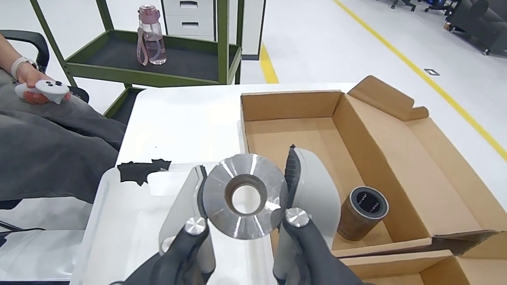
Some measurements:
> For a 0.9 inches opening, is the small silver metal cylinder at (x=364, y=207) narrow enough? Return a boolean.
False
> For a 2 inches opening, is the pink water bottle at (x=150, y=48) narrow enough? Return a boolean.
False
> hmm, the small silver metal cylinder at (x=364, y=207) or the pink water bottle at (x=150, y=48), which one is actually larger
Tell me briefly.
The pink water bottle, by longest dimension.
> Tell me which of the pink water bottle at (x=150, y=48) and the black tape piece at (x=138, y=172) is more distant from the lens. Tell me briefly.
Probably the pink water bottle.
